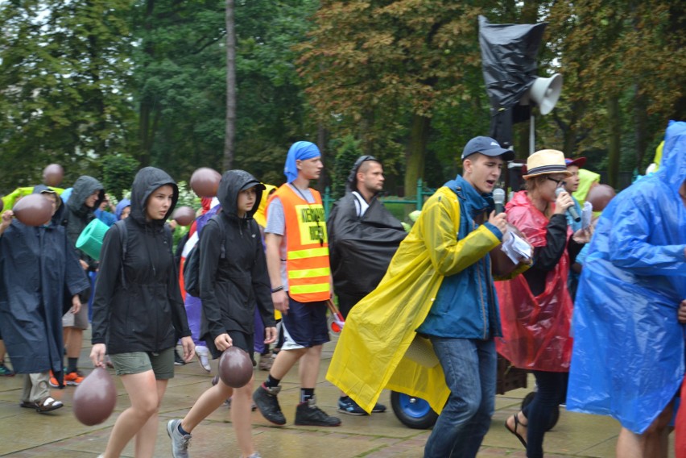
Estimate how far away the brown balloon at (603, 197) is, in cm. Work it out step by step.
Endpoints: (612, 187), (593, 211)
Physical size ~ 24.9 cm
Apparent size = sqrt((612 - 593)**2 + (211 - 187)**2) = 31 px
Focal length ~ 1640 px
Distance from the camera = focal length * physical size / apparent size = 1640 * 24.9 / 31 = 1317.3 cm
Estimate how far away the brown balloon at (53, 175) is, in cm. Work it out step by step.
Endpoints: (53, 163), (53, 187)
Physical size ~ 29.7 cm
Apparent size = 187 - 163 = 24 px
Distance from the camera = focal length * physical size / apparent size = 1640 * 29.7 / 24 = 2029.5 cm
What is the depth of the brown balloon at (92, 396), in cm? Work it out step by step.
Endpoints: (96, 367), (96, 425)
Physical size ~ 29.0 cm
Apparent size = 425 - 367 = 58 px
Distance from the camera = focal length * physical size / apparent size = 1640 * 29.0 / 58 = 820.0 cm
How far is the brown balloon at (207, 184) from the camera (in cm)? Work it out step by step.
Endpoints: (189, 181), (219, 181)
Physical size ~ 28.3 cm
Apparent size = 219 - 189 = 30 px
Distance from the camera = focal length * physical size / apparent size = 1640 * 28.3 / 30 = 1547.1 cm
